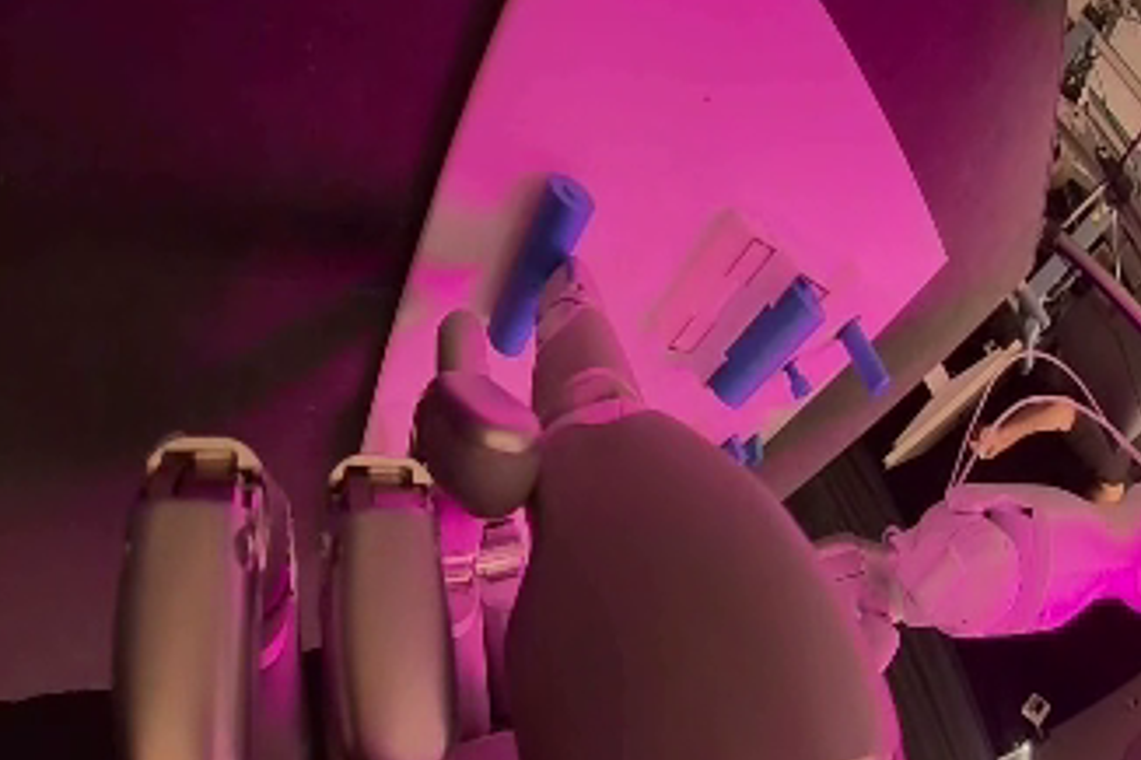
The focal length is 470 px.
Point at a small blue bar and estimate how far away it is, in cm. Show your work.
Position in the image: (775, 330)
Edges: (716, 394), (815, 295)
Span in the image = √((815 − 716)² + (394 − 295)²) = 140 px
True span ≈ 6.0 cm
Distance from the camera = focal length × true span ÷ span in the image = 470 × 6.0 ÷ 140 = 20.1 cm
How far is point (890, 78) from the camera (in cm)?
13.7
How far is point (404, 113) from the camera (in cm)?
9.7
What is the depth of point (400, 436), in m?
0.18
